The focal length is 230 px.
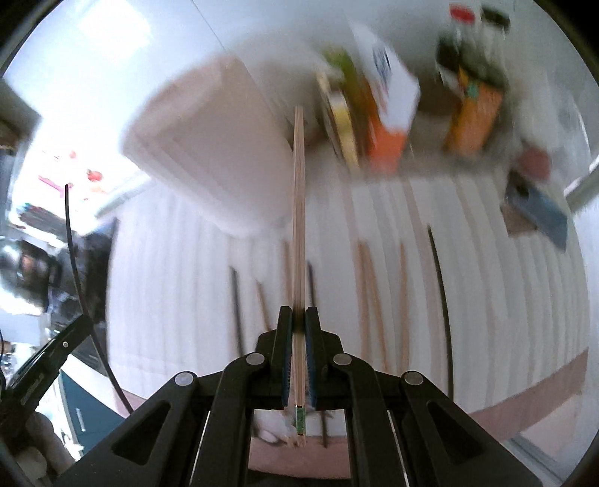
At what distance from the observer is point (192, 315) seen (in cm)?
32.4

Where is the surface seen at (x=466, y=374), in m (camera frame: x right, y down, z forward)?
(0.224, 0.162, 0.214)

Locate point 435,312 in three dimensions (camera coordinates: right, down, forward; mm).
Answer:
(172, 76, 245)

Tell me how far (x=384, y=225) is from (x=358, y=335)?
0.464 ft

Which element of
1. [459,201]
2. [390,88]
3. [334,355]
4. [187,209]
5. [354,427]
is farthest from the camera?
[187,209]

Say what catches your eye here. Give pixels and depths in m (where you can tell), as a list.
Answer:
- dark chopstick (72, 258)
- pale wooden chopstick (299, 210): 0.134 m
- blurred white container (209, 150)
- striped cloth (505, 300)

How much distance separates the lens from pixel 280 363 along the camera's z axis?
2.96 inches

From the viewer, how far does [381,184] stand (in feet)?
0.966

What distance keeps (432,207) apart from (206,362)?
38.8 centimetres

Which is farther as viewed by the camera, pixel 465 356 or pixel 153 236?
pixel 153 236

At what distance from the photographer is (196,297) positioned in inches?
12.95

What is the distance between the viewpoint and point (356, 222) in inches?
11.48

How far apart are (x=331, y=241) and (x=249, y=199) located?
0.116m

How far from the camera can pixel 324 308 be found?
0.919ft

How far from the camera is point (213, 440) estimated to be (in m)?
0.039

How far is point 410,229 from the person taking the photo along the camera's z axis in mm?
272

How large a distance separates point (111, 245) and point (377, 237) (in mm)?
587
